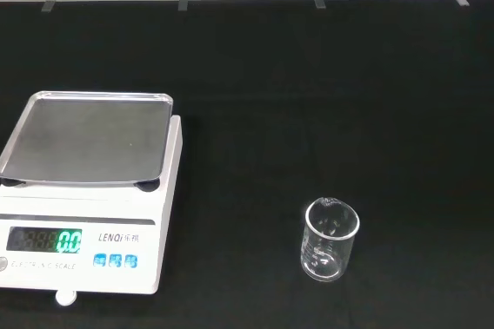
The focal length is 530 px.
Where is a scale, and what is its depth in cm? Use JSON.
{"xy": [85, 189], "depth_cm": 57.8}
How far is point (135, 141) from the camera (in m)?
0.620
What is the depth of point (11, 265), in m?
0.549
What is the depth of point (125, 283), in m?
0.536
